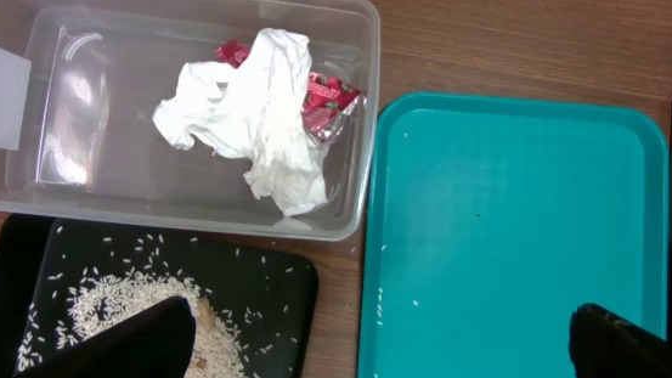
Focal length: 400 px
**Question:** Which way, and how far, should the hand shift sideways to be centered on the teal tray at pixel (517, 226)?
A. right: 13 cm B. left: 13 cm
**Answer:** A

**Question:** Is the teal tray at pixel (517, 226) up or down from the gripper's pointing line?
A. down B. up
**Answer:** A

